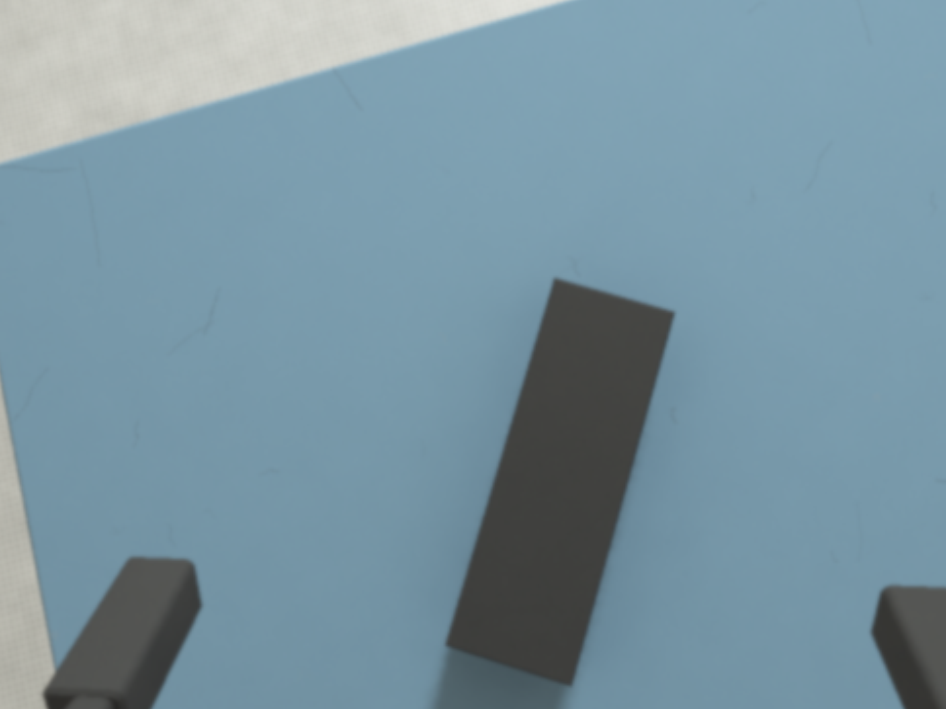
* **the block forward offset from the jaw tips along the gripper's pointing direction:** 14.3 cm
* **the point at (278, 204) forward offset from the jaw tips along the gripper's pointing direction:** 21.9 cm
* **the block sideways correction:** 0.7 cm to the right
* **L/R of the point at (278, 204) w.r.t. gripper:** left
